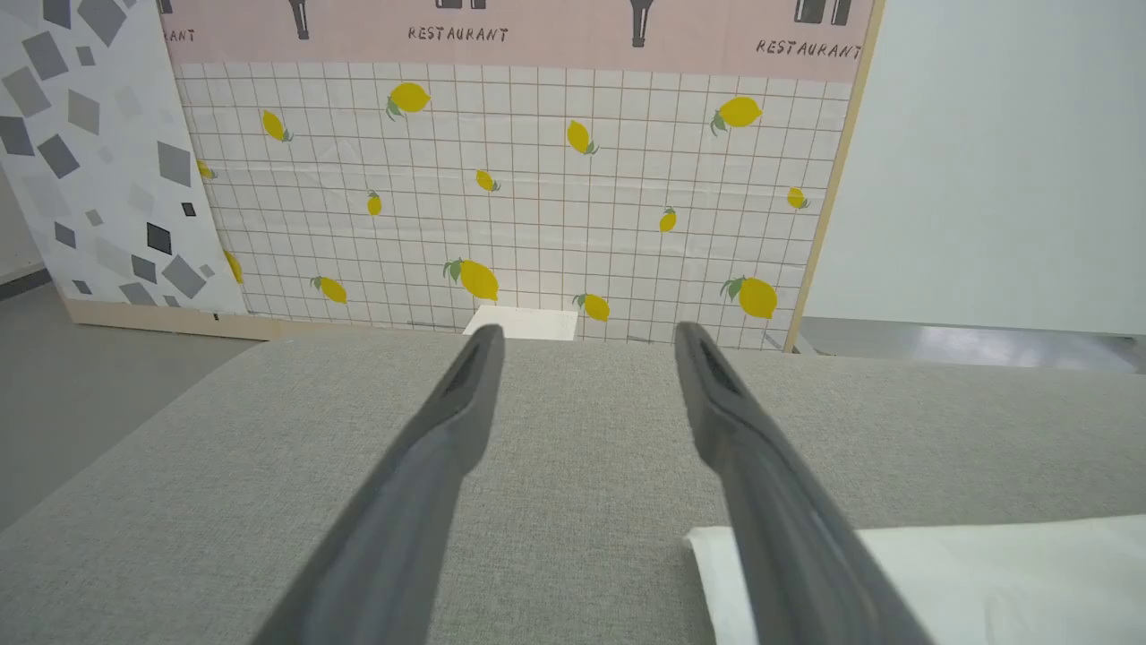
**Question:** Grasp planning: width of the lemon-patterned gridded sheet?
A. 190.9 cm B. 47.2 cm C. 94.9 cm D. 384.0 cm
**Answer:** B. 47.2 cm

**Question:** The lemon-patterned gridded sheet — real length?
A. 205.3 cm B. 125.6 cm
**Answer:** B. 125.6 cm

**Question:** How far back from the lens is the lemon-patterned gridded sheet?
A. 88.6 cm B. 44.2 cm C. 177.6 cm
**Answer:** A. 88.6 cm

